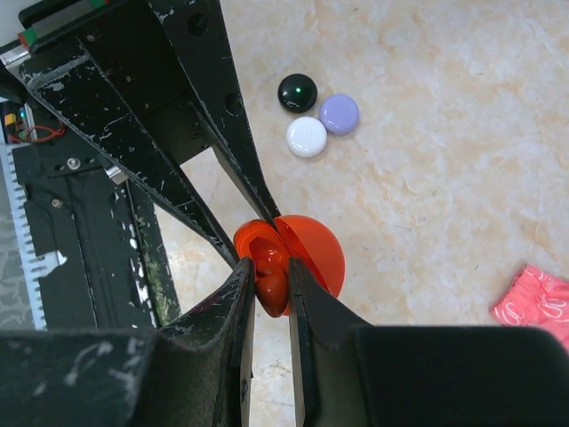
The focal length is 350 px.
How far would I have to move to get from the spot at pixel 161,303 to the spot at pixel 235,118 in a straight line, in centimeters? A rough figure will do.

32cm

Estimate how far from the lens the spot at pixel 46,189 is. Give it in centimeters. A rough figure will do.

40cm

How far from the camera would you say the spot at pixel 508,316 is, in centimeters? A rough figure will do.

41cm

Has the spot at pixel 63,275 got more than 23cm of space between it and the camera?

yes

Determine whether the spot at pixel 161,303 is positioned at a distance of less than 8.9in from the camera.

no

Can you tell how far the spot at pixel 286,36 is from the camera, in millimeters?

449mm

